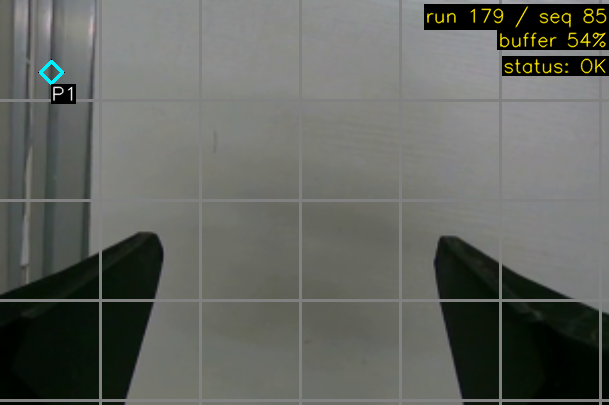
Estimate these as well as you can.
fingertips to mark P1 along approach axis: 167 millimeters
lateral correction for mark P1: 158 millimeters to the left
